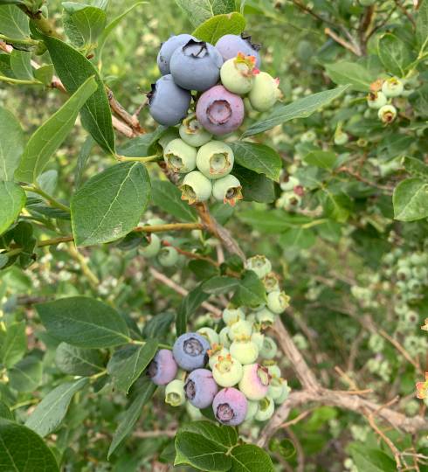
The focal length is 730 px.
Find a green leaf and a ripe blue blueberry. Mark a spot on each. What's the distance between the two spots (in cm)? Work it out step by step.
Green leaf: at (73, 80), depth ~ 22.4 cm
Ripe blue blueberry: at (196, 65), depth ~ 21.5 cm
Difference in the image plane ~ 3.8 cm
Depth difference = 22.4 - 21.5 = 0.9 cm
Total distance = sqrt(difference in the image plane**2 + depth difference**2) = sqrt(3.8**2 + 0.9**2) = 3.9 cm
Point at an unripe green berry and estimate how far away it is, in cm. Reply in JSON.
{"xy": [238, 73], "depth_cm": 21.7}
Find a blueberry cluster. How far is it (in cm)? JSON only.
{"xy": [207, 109], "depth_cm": 21.8}
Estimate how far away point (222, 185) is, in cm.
23.7
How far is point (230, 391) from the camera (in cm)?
26.2
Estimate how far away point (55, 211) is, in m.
0.256
